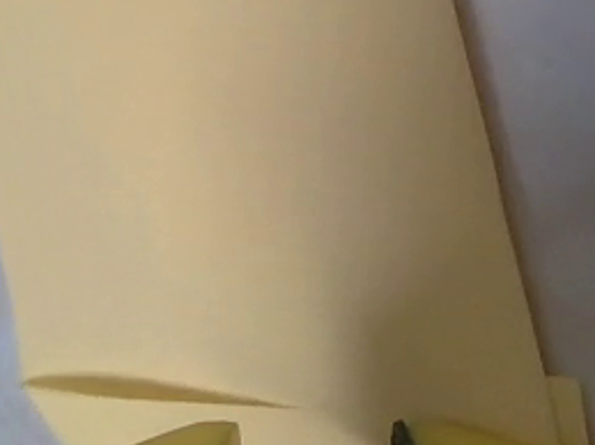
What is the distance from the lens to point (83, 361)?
5.69 inches

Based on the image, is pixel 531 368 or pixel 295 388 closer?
pixel 531 368

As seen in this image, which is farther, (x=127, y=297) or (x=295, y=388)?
(x=127, y=297)

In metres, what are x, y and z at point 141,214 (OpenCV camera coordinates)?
(-0.021, -0.001, 0.124)

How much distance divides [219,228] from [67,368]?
0.051m

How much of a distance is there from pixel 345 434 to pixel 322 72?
41 mm

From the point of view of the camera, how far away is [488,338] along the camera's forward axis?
0.089 meters

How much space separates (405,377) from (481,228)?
20 millimetres

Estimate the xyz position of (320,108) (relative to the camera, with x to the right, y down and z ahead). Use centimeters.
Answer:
(0.2, -1.2, 9.6)

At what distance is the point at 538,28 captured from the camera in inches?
3.15

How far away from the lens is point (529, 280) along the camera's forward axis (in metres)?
0.087

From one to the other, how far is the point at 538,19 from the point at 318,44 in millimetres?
25

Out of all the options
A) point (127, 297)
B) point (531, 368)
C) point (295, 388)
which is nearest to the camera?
point (531, 368)

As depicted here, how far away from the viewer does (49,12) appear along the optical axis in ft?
0.423

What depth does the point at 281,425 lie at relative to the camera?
11.3cm

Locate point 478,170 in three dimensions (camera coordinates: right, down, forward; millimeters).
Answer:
(17, -5, 86)

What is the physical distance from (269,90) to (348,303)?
2.5 centimetres

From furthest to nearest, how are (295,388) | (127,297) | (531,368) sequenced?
1. (127,297)
2. (295,388)
3. (531,368)

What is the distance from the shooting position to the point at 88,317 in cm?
14.0

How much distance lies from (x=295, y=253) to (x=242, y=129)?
1.6 centimetres

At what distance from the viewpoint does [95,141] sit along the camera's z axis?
12.8cm

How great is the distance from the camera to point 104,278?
0.134m
